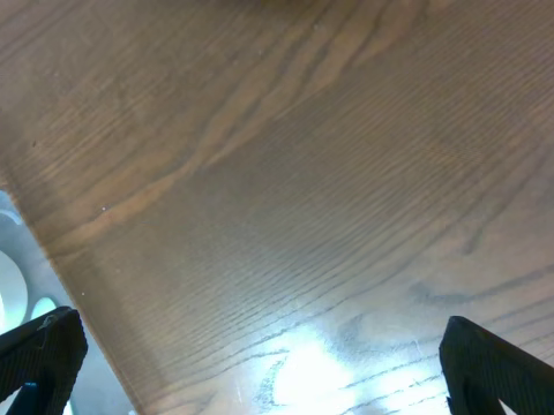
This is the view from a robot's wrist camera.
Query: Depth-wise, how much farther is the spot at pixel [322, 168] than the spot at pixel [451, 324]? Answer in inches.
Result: 8.9 in
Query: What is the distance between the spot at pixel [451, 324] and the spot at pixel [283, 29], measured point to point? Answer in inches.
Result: 11.1 in
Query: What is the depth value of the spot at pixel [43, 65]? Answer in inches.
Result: 13.3 in
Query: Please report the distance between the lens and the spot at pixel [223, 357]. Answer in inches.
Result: 13.6 in
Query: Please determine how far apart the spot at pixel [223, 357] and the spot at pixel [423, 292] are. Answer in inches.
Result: 7.4 in
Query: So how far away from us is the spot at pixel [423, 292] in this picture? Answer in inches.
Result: 12.5 in
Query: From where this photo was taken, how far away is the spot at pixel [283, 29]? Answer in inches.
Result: 12.2 in
